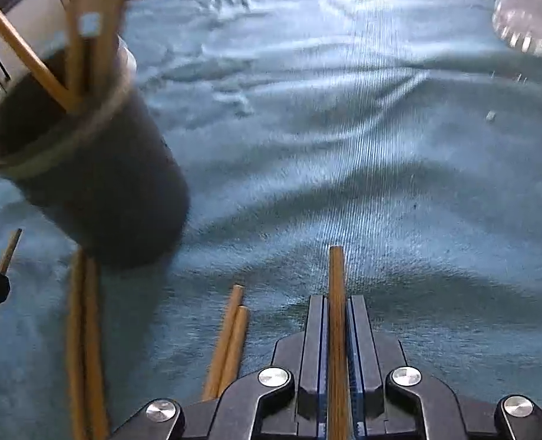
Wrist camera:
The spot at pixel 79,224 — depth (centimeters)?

~15.4 centimeters

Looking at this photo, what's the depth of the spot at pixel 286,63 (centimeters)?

~26.5 centimeters

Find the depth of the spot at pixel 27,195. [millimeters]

~132 millimeters

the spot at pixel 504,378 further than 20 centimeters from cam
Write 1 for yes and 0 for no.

0

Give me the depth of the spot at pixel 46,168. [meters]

~0.118 meters

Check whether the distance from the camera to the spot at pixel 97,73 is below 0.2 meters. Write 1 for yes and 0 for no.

1

